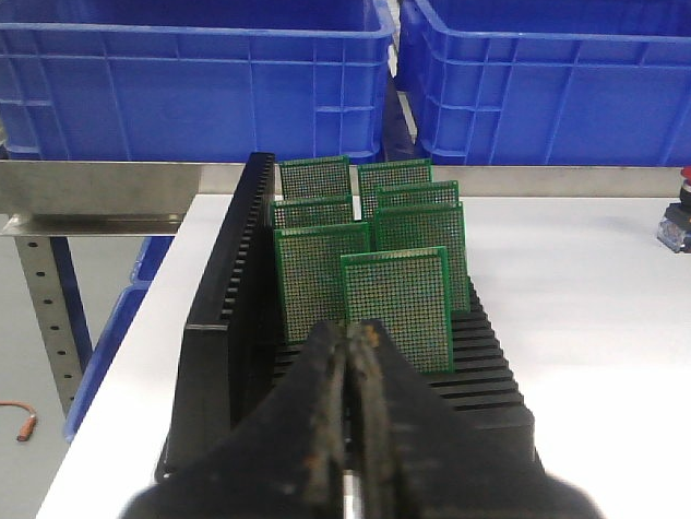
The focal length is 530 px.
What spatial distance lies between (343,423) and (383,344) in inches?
0.67

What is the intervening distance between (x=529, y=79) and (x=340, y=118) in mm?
202

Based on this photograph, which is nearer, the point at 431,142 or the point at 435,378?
the point at 435,378

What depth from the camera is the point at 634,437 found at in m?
0.33

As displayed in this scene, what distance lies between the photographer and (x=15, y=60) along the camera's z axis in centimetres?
51.4

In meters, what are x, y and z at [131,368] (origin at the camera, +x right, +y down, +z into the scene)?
(-0.143, 0.072, 0.363)

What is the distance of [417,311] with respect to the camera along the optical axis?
1.036 feet

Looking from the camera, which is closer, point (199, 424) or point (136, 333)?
point (199, 424)

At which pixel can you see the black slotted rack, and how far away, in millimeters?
[228,314], 263 millimeters

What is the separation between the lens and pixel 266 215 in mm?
397

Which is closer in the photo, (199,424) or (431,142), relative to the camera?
(199,424)

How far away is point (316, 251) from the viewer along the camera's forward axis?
0.34 m

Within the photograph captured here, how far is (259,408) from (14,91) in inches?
23.05

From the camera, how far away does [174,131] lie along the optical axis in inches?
22.53

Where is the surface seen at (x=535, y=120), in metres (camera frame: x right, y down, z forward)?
(0.208, -0.152, 0.583)

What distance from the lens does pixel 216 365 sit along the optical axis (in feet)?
0.85

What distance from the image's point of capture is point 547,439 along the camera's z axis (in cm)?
32.2

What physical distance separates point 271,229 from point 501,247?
238 mm
